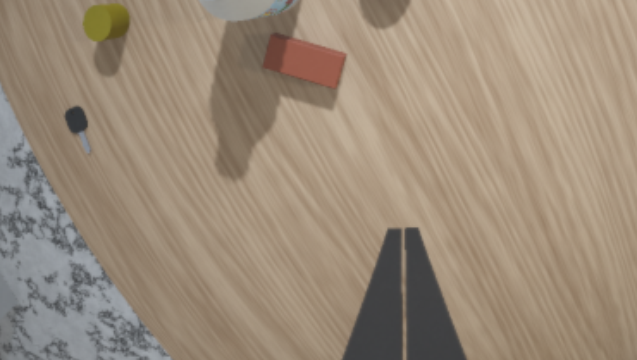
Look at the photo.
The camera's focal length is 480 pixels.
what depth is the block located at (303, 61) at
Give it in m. The block located at (303, 61) appears at a camera distance of 0.379 meters.
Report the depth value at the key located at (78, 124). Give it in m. From where the picture was taken, the key located at (78, 124) is about 0.457 meters away.
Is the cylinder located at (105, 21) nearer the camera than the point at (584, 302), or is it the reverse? Comparing the cylinder located at (105, 21) with the point at (584, 302), the nearer to the camera is the cylinder located at (105, 21).
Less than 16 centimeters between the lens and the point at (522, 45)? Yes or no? no
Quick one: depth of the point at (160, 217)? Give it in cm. The depth of the point at (160, 217) is 48.3 centimeters.
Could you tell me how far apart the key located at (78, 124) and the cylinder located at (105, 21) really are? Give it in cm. The key located at (78, 124) and the cylinder located at (105, 21) are 12.6 centimeters apart.
